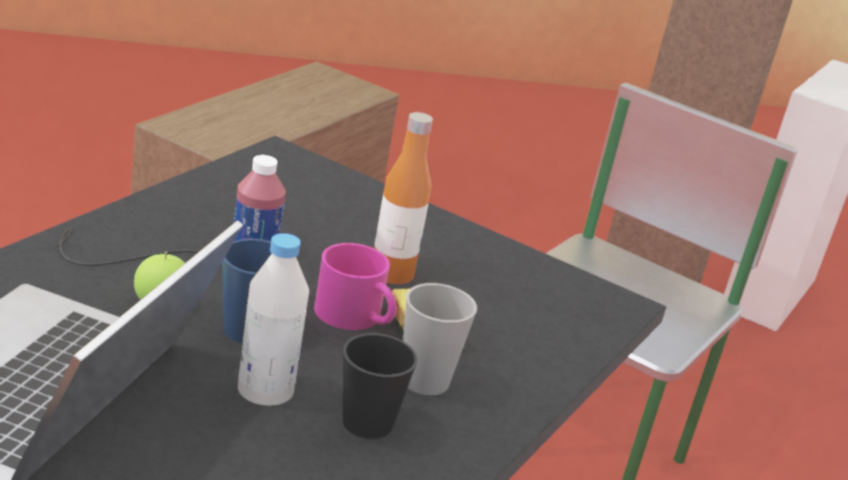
the surface at column 669, row 290-the cup seen at column 436, row 334 closer to camera:
cup seen at column 436, row 334
Euclidean distance the cup seen at column 436, row 334 to the bottle seen at column 274, row 326 (meters):
0.19
extra depth of the bottle seen at column 274, row 326 over the laptop seen at column 95, row 370 (meters):
0.17
distance from the surface at column 35, row 442 to the laptop seen at column 95, row 370 (meters):
0.08
the surface at column 413, row 155 z-depth (meters):
1.55
